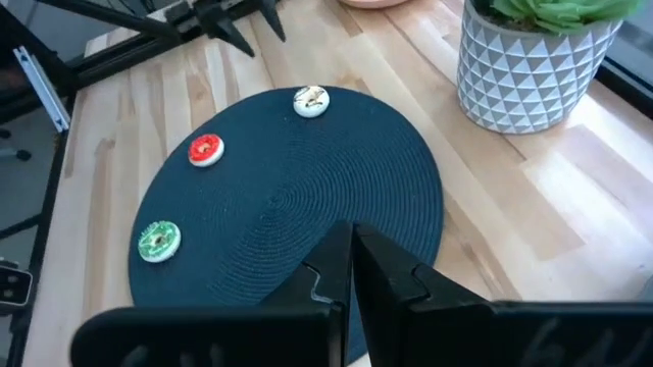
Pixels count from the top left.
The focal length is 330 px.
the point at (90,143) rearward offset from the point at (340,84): 2.8 inches
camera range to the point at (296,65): 20.7 inches
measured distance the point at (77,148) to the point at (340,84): 17.8 inches
